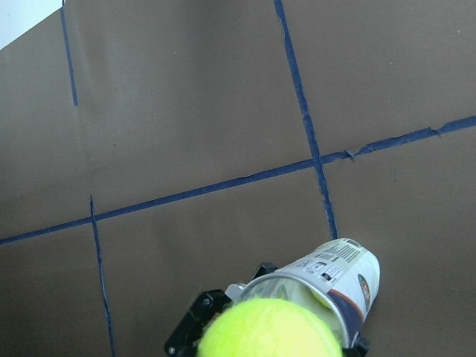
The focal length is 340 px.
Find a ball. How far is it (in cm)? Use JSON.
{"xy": [260, 327], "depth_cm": 13.9}
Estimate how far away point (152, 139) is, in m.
0.537
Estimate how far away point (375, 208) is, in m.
0.387
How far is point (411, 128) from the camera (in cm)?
37.2
